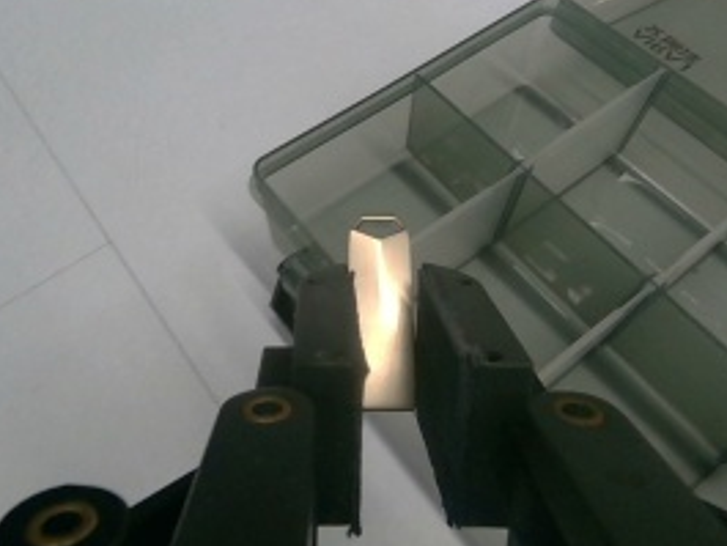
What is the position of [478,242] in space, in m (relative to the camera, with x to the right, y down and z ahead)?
(0.037, -0.010, 0.199)

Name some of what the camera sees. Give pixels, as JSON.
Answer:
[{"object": "thin translucent divider strip", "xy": [382, 300]}]

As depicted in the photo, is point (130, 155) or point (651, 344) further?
point (130, 155)

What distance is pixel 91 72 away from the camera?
0.249m

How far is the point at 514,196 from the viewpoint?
0.605ft

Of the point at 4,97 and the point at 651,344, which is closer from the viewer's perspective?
the point at 651,344

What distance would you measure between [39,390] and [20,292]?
3.8 centimetres

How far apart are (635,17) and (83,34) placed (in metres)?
0.242

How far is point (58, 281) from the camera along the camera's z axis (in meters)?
0.202

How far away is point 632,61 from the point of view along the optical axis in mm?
207

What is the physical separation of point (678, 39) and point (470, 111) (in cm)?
10.2

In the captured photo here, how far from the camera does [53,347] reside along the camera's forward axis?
0.626ft

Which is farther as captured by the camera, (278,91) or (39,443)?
(278,91)

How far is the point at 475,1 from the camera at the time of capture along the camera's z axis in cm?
27.2

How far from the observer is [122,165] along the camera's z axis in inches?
8.90

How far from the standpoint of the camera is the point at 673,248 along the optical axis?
0.212m

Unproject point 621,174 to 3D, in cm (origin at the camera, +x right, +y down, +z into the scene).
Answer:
(9.5, -3.6, 22.6)

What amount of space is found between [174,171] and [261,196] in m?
0.069
